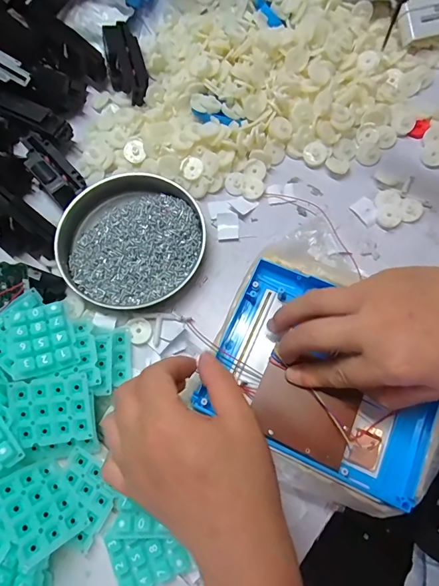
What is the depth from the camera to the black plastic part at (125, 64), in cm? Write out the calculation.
Edge pixels: (114, 25), (139, 106)
Actual span parallel to the image plane ≈ 9.3 cm
Span in pixels = sqrt((139 - 114)^2 + (106 - 25)^2) = 85 px
Focal length ≈ 380 px
Distance from the camera = focal length * actual span / span in pixels = 380 * 9.3 / 85 = 41.6 cm
